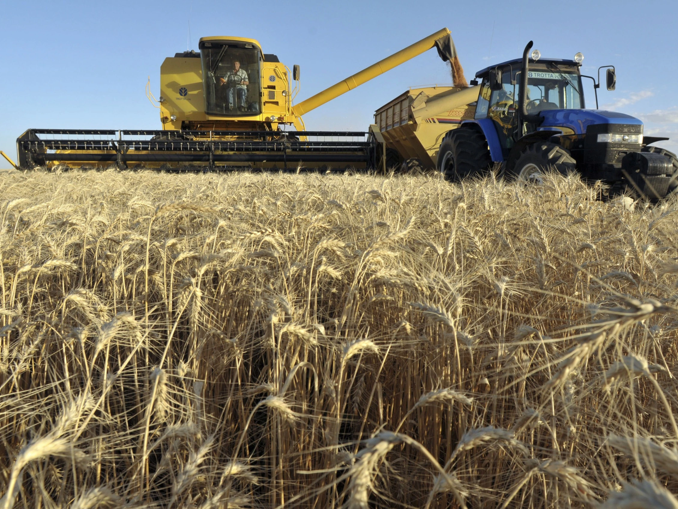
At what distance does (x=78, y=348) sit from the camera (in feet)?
5.09

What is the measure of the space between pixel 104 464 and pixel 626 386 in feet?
4.88

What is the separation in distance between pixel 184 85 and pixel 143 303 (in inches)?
426

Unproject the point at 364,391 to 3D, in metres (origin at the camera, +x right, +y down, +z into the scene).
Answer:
(0.09, 0.47, 1.55)

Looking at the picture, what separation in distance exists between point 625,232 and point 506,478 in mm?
1566

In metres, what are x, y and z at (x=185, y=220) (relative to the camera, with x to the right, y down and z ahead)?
(-0.97, -0.21, 2.90)

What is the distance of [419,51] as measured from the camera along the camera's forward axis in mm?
12506

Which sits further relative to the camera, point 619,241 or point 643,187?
point 643,187

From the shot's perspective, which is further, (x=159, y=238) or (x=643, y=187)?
(x=643, y=187)

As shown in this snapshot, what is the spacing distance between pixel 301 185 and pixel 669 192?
3.83 meters

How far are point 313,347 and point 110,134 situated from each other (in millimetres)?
9495

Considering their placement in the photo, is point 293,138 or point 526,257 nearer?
point 526,257

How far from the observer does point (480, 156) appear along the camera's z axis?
6.95m

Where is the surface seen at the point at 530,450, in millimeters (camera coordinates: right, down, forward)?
(486, 497, 1137)

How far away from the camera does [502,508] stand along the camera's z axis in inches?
34.9

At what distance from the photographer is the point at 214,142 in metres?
9.02

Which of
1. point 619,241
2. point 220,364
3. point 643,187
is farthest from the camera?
point 643,187

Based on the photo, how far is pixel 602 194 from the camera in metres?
4.62

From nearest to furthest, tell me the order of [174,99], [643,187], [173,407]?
[173,407], [643,187], [174,99]

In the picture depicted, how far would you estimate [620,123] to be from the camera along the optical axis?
191 inches

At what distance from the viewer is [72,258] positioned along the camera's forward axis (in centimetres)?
206

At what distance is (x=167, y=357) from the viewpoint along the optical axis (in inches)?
60.8

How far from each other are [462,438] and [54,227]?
7.67 ft
